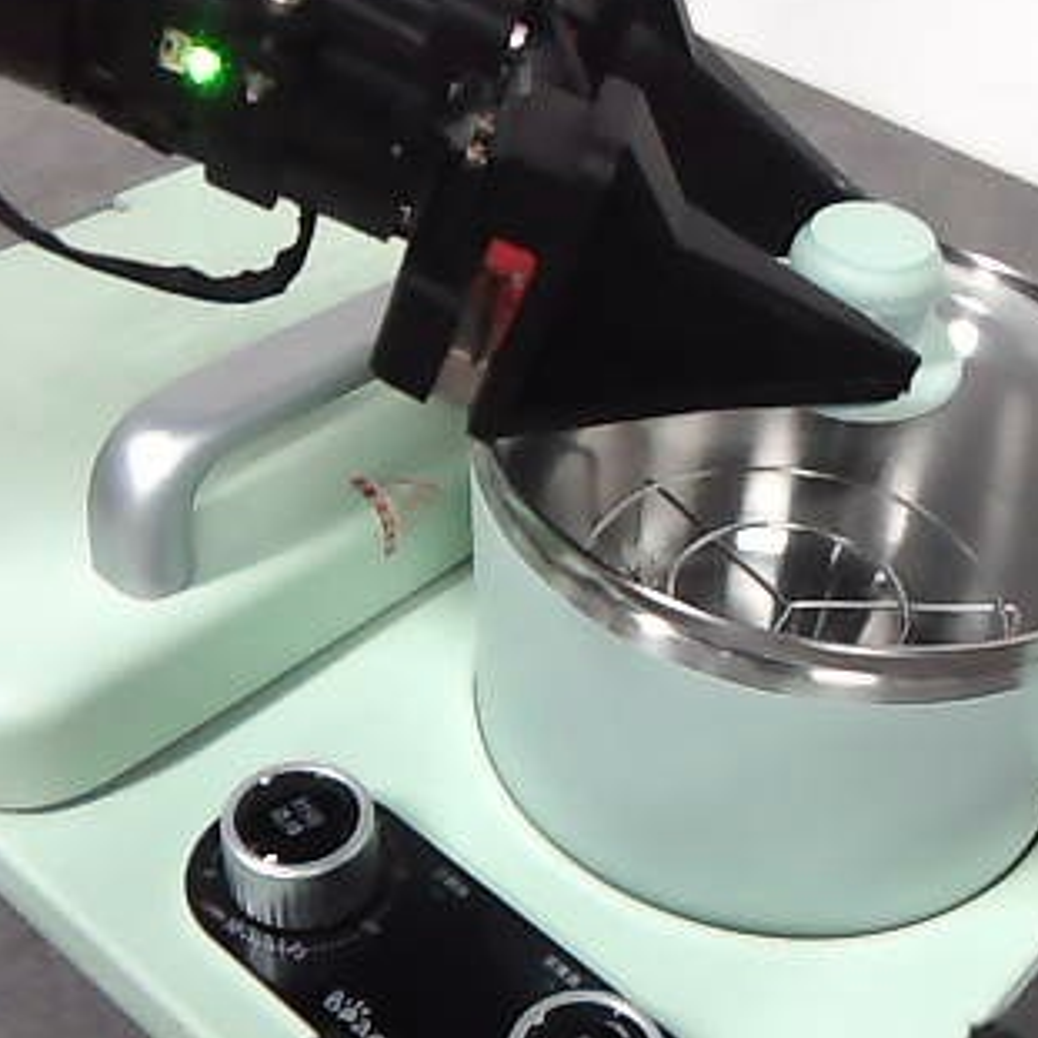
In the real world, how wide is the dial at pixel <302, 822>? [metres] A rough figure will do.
Roughly 0.03 metres.

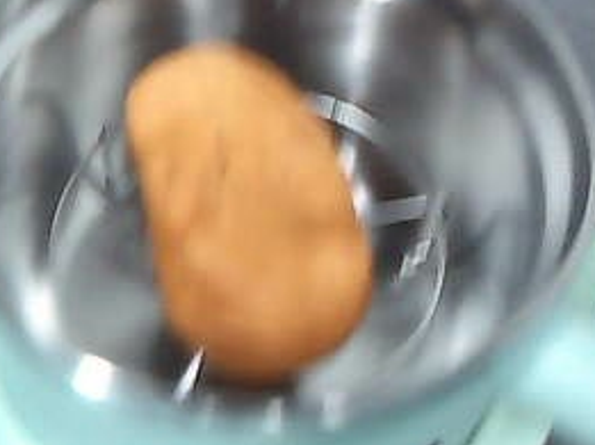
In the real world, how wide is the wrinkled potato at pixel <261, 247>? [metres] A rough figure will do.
Roughly 0.05 metres.

